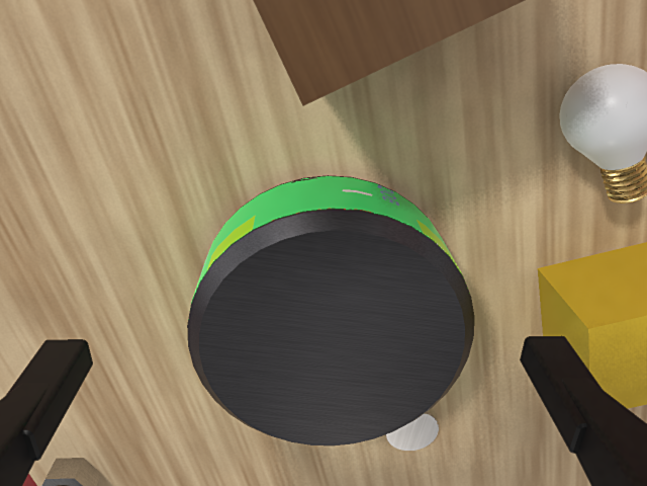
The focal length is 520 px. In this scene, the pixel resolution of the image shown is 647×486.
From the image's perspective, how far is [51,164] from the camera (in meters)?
0.16

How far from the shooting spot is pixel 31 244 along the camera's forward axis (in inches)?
6.63

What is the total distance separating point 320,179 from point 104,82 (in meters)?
0.07

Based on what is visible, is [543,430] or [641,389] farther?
[543,430]

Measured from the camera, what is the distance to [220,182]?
0.16m

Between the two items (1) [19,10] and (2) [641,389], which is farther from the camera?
(2) [641,389]

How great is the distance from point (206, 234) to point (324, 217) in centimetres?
5.3

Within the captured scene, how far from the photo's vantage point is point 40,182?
0.16m

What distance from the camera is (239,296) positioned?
140 mm

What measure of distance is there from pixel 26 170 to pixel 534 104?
0.15 metres

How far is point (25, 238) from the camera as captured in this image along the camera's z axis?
167 mm

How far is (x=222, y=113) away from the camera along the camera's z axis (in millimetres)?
152

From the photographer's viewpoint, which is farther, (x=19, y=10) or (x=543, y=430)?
(x=543, y=430)

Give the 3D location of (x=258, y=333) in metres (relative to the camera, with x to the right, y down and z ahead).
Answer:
(-0.018, 0.026, 0.146)

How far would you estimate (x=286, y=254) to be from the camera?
135mm

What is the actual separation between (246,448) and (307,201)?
124 mm

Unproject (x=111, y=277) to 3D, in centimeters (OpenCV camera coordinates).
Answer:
(-7.2, 1.2, 17.5)

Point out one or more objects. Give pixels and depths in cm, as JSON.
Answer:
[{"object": "coin", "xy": [414, 433], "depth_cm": 21.2}, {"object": "nut", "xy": [72, 473], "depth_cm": 20.5}, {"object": "bulb", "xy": [611, 127], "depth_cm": 13.4}, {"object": "block", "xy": [603, 317], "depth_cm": 15.2}, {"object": "can", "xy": [330, 313], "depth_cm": 14.4}]
